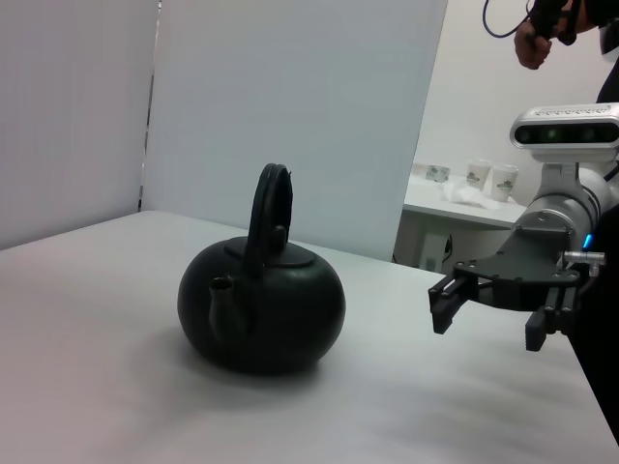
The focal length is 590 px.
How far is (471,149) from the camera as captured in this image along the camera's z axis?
2168mm

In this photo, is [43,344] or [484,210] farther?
[484,210]

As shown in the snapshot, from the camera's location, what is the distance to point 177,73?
86.4 cm

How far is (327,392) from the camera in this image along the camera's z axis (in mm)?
435

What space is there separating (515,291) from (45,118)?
530 millimetres

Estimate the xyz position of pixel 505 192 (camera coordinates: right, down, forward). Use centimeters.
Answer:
(66.6, -13.7, 195.0)

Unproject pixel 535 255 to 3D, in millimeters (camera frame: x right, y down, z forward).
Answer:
(173, 16, 442)

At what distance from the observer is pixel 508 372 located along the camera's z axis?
1.716 ft

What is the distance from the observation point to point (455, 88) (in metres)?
2.14

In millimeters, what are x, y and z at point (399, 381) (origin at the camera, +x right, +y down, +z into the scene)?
(78, 118, 473)

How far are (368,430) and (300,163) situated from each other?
51.8 centimetres

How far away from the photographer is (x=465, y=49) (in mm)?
2100

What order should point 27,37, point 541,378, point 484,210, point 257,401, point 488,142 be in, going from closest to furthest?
point 257,401, point 541,378, point 27,37, point 484,210, point 488,142

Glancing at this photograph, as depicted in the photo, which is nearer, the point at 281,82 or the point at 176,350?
the point at 176,350

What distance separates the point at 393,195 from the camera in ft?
2.75

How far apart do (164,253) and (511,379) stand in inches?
16.12

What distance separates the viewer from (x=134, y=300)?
21.79 inches

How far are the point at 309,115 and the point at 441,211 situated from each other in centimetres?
87.9

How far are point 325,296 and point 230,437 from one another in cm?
12.5

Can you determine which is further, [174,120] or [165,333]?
[174,120]

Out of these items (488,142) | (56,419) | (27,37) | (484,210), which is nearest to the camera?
(56,419)

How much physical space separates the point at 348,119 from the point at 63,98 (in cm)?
36.8

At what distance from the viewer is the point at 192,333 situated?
0.44 metres
